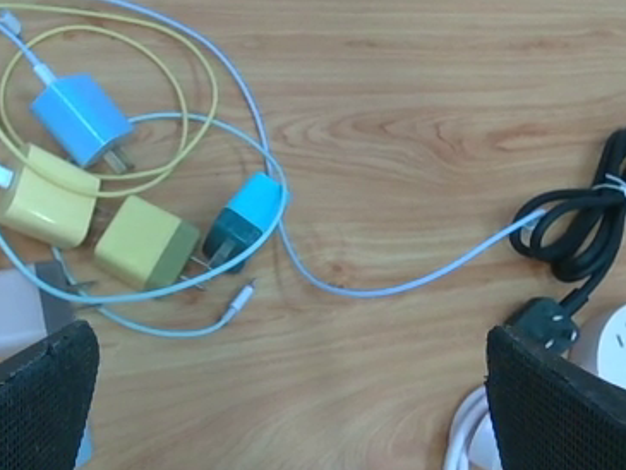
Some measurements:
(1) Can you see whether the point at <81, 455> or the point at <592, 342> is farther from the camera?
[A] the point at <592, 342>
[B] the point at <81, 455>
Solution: [A] the point at <592, 342>
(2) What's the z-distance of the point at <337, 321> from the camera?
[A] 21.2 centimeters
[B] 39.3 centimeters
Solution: [B] 39.3 centimeters
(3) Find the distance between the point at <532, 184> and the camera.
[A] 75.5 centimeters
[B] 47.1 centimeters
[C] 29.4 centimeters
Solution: [B] 47.1 centimeters
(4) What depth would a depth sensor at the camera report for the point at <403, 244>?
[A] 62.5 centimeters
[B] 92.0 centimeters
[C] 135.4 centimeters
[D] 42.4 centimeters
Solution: [D] 42.4 centimeters
